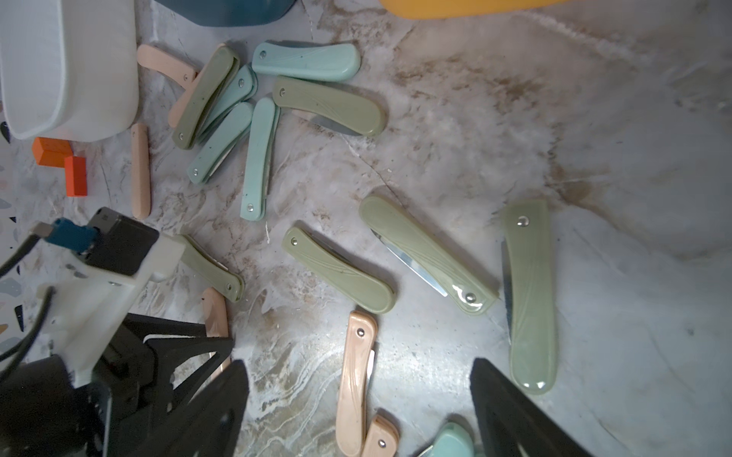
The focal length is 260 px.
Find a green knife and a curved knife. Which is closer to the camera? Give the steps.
Green knife: at (524, 216), depth ≈ 13.8 cm
Curved knife: at (410, 243), depth ≈ 16.3 cm
Depths: 13.8 < 16.3
Closer to the camera: green knife
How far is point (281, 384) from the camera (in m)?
0.225
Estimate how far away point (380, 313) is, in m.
0.184
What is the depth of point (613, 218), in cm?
13.0
